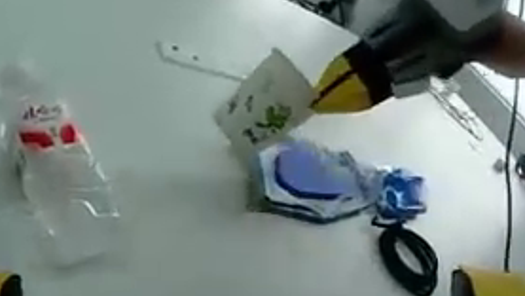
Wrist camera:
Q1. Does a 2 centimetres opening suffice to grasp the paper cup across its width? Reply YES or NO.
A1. NO

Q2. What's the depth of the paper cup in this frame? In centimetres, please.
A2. It's about 32.4 centimetres away.

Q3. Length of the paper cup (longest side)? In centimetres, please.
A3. That's around 8.3 centimetres.

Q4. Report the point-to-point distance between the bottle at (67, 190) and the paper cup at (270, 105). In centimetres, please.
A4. I get 17.0 centimetres.

